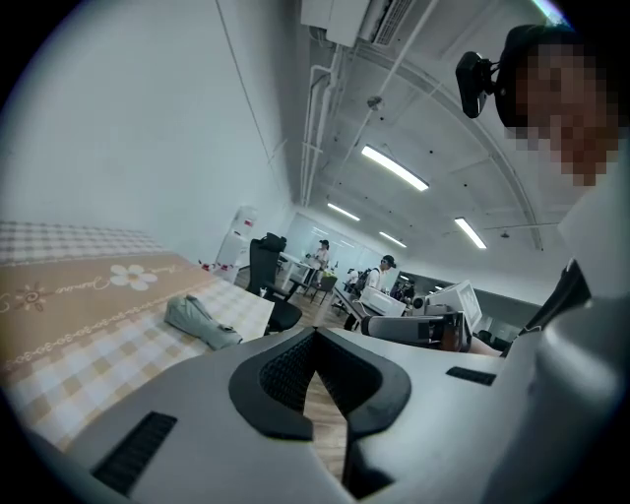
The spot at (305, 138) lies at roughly 200 cm from the camera.
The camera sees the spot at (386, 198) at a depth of 408 cm.
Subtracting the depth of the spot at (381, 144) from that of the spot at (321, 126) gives -69 cm.
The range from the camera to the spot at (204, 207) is 125 cm.
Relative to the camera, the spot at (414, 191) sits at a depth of 311 cm.
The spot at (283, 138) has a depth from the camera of 209 cm.
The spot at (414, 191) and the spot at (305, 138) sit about 286 cm from each other.
